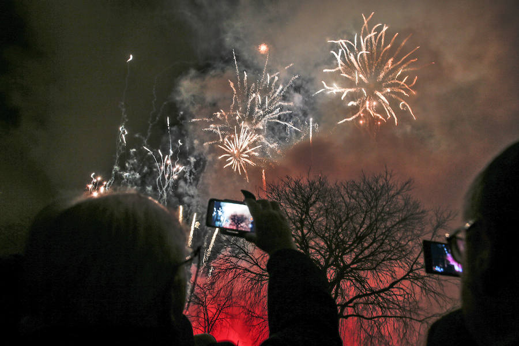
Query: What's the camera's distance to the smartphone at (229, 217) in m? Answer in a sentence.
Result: The distance from the camera to the smartphone at (229, 217) is 0.708 m.
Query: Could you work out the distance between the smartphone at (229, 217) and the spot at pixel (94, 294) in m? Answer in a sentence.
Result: The distance from the smartphone at (229, 217) to the spot at pixel (94, 294) is 0.435 m.
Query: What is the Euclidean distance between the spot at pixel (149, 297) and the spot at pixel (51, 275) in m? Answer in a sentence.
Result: Taking depth into account, the spot at pixel (149, 297) and the spot at pixel (51, 275) are 0.093 m apart.
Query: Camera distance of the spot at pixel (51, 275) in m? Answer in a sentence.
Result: In camera coordinates, the spot at pixel (51, 275) has a depth of 0.282 m.
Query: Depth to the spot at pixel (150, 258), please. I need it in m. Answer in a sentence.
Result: The range from the camera to the spot at pixel (150, 258) is 0.302 m.
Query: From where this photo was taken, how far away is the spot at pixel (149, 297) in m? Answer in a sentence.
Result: The depth of the spot at pixel (149, 297) is 0.292 m.
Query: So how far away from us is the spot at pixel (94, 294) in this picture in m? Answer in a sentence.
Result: The camera sees the spot at pixel (94, 294) at a depth of 0.282 m.
